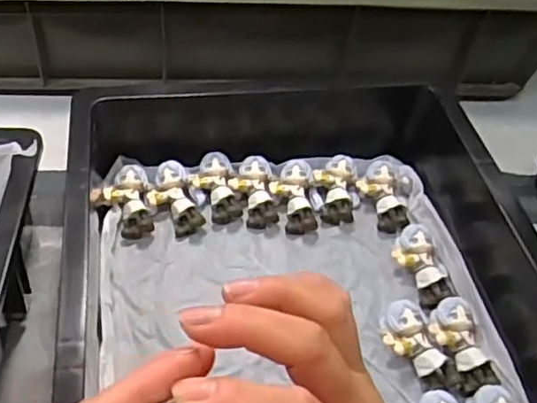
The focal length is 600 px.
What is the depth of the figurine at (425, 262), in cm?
46.7
